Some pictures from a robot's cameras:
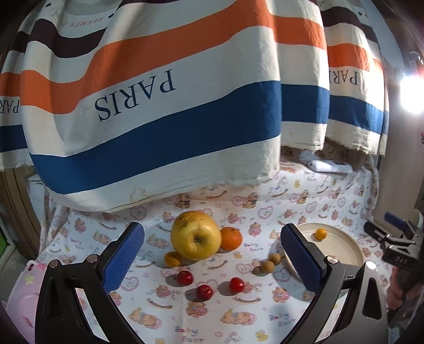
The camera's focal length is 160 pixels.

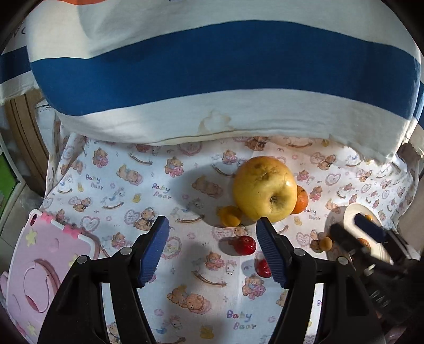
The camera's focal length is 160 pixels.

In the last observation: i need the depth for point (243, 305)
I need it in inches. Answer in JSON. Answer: {"result_in": 5.6}
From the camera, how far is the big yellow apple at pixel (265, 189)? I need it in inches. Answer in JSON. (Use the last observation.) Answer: {"result_in": 6.9}
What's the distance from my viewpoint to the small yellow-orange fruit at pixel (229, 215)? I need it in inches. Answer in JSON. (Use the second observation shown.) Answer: {"result_in": 8.0}
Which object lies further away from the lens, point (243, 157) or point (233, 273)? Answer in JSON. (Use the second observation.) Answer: {"result": "point (243, 157)"}
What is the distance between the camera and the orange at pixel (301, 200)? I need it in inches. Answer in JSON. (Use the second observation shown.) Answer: {"result_in": 8.9}
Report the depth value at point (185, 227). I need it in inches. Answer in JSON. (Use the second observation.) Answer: {"result_in": 8.2}
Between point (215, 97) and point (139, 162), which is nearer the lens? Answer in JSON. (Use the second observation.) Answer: {"result": "point (215, 97)"}
